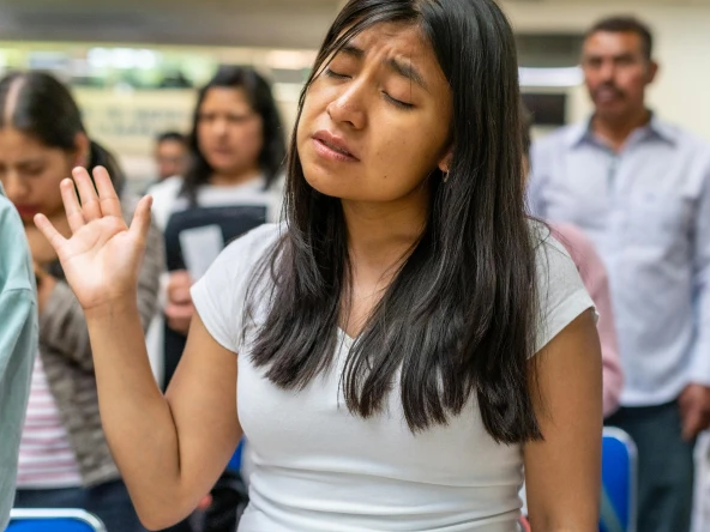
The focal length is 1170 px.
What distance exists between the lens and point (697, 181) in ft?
12.2

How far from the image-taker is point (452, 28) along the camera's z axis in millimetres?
1566

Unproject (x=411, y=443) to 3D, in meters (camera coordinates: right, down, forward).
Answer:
(0.08, 0.24, 1.55)

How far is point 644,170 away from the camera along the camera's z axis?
3.73 meters

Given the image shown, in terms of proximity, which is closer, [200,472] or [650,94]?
[200,472]

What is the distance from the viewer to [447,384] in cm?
154

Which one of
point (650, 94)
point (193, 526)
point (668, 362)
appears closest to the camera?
point (193, 526)

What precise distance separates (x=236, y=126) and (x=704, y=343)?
5.38ft

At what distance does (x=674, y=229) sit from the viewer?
3685mm

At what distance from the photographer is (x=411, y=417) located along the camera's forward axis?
1534mm

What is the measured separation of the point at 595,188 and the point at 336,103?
7.66 feet

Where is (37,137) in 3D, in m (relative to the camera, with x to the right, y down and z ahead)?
(-0.70, -0.29, 2.60)

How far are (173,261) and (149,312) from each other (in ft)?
2.26

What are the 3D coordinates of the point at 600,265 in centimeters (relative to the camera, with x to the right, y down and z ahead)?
(58, 0, 275)

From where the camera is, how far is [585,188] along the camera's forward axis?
3756 millimetres

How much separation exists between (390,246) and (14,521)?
0.88m

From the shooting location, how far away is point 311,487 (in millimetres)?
1599

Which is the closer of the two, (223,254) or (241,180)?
(223,254)

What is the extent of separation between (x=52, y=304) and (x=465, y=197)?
3.75ft

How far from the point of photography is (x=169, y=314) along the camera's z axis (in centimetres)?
318

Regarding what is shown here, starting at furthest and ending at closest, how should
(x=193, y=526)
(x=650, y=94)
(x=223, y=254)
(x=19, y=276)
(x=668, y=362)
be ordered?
(x=650, y=94)
(x=668, y=362)
(x=193, y=526)
(x=223, y=254)
(x=19, y=276)

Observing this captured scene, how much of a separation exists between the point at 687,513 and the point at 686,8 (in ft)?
26.3

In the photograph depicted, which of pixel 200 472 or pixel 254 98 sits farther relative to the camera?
pixel 254 98
